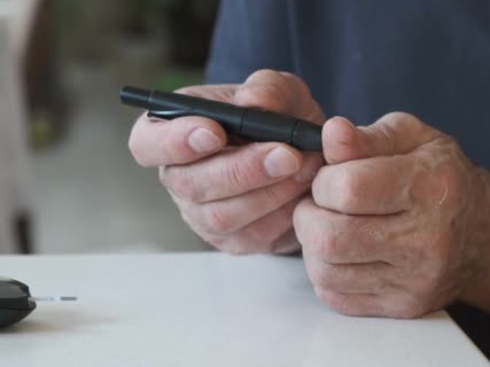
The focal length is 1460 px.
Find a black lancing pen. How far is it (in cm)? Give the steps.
Location: (230, 118)
Edges: (119, 93), (321, 141)
Size in pixels = sqrt((321 - 119)**2 + (141 - 93)**2) = 208 px
Actual size ~ 10.3 cm
Depth = focal length * actual size / size in pixels = 1460 * 10.3 / 208 = 72.3 cm
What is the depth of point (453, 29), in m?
0.984
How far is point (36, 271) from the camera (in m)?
0.754
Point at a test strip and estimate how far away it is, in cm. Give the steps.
Location: (54, 298)
Edges: (30, 298), (77, 298)
Size in pixels = 77 - 30 = 47 px
Actual size ~ 2.3 cm
Depth = focal length * actual size / size in pixels = 1460 * 2.3 / 47 = 71.4 cm
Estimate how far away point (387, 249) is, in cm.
71.1
